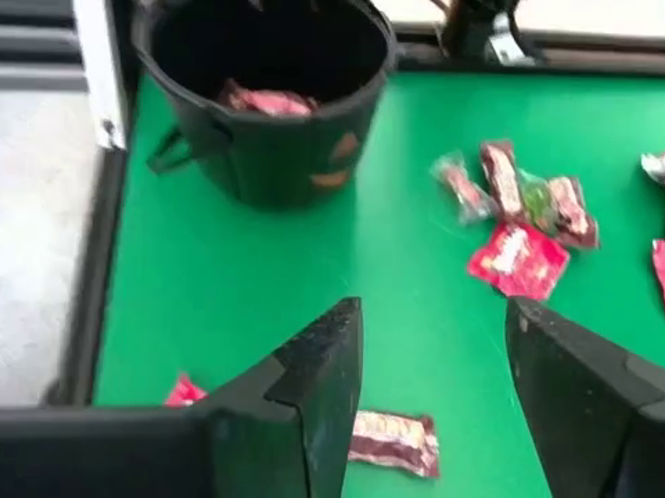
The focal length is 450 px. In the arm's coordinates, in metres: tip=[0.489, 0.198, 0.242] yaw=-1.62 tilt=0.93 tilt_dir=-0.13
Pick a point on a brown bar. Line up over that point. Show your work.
Brown bar: pixel (392, 443)
Going straight down, the gripper lands at: (366, 456)
Offset right in the picture ≈ 0.017 m
Offset up in the picture ≈ 0.008 m
Picture right, in the arm's axes = (cos(yaw), sin(yaw)) = (cos(-1.62), sin(-1.62)) = (-0.049, -0.999)
Picture up, in the arm's axes = (-sin(yaw), cos(yaw)) = (0.999, -0.049)
Move = offset right × picture right + offset up × picture up = 0.017 × (-0.049, -0.999) + 0.008 × (0.999, -0.049) = (0.007, -0.017) m
Target = tip + move = (0.489, 0.198) + (0.007, -0.017) = (0.496, 0.181) m
Length of the move = √(0.007² + (-0.017)²) = 0.018 m
Lined up already (within 0.02 m)? 0.018 < 0.02, so yes
